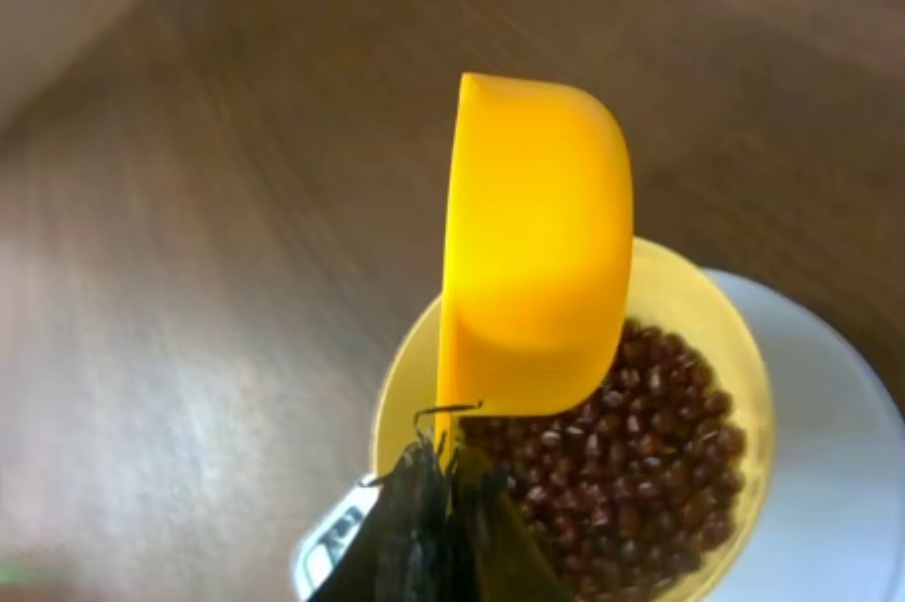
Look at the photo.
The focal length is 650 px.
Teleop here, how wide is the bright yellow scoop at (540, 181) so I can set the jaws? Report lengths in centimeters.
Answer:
Somewhere near 3.3 centimeters.
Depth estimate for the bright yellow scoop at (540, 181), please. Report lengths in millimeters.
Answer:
It's roughly 114 millimeters from the lens.
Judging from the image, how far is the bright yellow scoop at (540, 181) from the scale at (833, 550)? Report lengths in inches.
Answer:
I get 5.7 inches.
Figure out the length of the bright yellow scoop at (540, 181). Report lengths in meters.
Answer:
I'd put the bright yellow scoop at (540, 181) at 0.063 meters.
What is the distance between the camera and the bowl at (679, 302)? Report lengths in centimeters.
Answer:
20.4 centimeters from the camera.
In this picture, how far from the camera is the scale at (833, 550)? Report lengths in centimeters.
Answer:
About 17.6 centimeters.
